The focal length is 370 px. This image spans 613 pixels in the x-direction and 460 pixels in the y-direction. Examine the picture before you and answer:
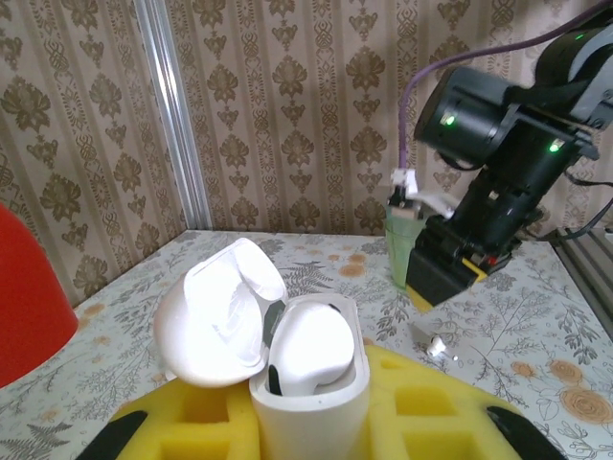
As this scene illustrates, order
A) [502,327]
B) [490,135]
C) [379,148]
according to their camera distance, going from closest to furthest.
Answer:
[490,135] < [502,327] < [379,148]

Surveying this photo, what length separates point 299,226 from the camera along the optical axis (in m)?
0.809

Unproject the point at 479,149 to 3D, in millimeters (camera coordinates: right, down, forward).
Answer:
(138, -66, 303)

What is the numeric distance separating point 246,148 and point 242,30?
21.8cm

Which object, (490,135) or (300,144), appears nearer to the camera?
(490,135)

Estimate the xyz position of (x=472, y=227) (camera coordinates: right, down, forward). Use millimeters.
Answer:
(146, -3, 333)

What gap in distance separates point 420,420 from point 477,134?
0.286 metres

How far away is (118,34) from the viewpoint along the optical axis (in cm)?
65.1

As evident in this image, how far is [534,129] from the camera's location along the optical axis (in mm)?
291

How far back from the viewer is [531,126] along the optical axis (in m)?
0.292

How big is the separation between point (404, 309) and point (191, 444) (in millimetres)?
457

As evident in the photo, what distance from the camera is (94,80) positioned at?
0.610 m

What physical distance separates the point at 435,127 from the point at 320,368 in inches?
11.00

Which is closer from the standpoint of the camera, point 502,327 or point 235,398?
point 235,398

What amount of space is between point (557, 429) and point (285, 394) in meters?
0.353

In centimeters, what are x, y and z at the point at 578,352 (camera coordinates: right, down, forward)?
(28.1, 12.7, 38.6)

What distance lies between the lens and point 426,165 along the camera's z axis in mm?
675

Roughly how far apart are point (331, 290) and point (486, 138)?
31.4 cm

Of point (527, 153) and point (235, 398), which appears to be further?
point (527, 153)

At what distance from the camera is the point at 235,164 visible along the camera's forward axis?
0.795 meters

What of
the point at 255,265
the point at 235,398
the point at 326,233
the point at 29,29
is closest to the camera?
the point at 235,398

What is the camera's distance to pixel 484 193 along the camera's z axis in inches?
12.81

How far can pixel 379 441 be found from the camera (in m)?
0.055
